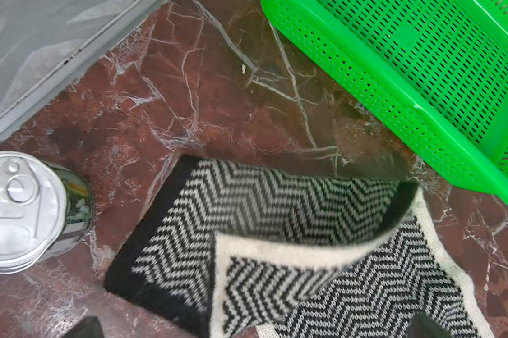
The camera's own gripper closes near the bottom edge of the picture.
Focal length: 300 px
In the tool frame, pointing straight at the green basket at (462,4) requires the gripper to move up.
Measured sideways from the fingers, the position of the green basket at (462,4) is 25 centimeters to the right.
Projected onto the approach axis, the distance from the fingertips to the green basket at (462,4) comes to 34 centimeters.
